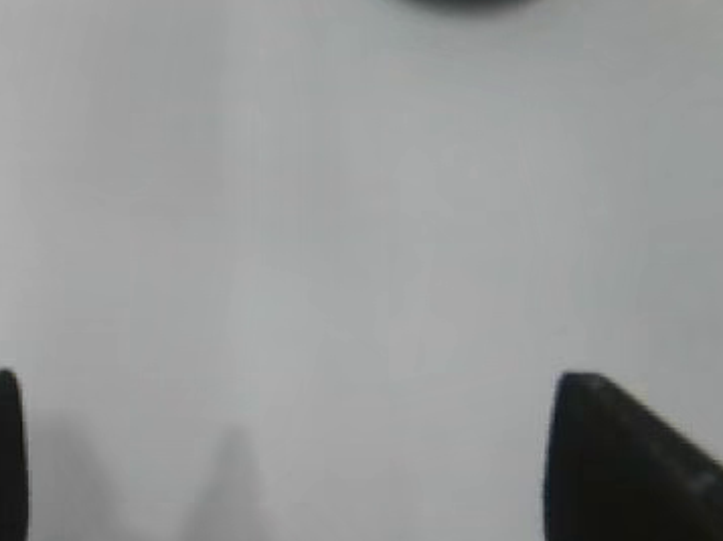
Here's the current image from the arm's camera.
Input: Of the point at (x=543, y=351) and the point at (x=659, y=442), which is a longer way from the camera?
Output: the point at (x=543, y=351)
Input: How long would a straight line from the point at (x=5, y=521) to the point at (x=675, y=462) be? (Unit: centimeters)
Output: 7.0 cm
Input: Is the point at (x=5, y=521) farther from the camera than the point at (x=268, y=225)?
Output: no
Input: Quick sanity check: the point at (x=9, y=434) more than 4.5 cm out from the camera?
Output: yes
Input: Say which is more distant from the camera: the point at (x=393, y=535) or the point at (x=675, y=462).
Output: the point at (x=393, y=535)
